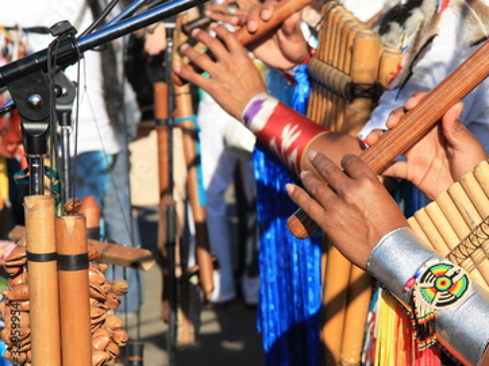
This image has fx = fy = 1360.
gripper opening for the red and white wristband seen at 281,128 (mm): 80
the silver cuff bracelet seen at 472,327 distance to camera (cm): 166.6
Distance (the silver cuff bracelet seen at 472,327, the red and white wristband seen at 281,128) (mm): 812
